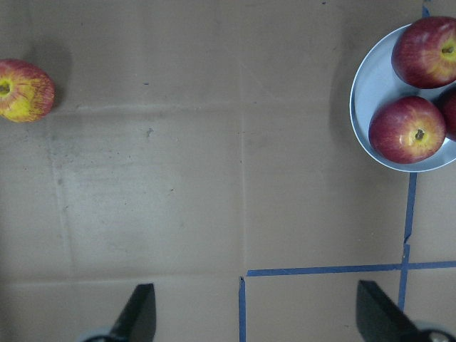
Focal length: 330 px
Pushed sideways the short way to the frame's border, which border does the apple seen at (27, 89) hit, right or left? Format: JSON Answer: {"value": "left"}
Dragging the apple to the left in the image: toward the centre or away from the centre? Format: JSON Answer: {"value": "away from the centre"}
